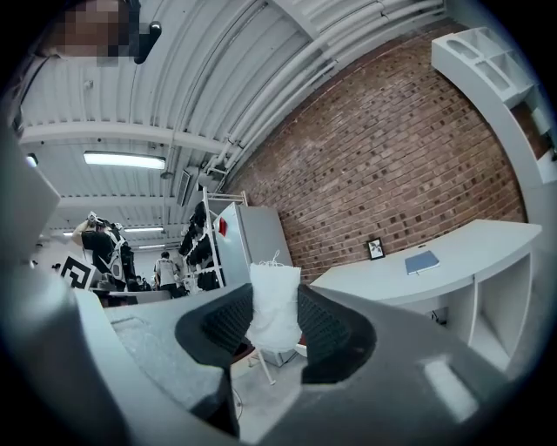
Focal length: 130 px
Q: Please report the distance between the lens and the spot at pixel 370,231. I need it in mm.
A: 889 mm.
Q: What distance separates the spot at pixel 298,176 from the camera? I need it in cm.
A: Estimated at 133.2 cm.
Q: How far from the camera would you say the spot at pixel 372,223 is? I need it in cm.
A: Approximately 87.7 cm.
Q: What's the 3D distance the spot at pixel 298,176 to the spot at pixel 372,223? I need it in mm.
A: Around 831 mm, point to point.
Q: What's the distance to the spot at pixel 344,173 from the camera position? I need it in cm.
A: Somewhere near 100.7 cm.
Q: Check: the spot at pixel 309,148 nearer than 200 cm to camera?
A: Yes
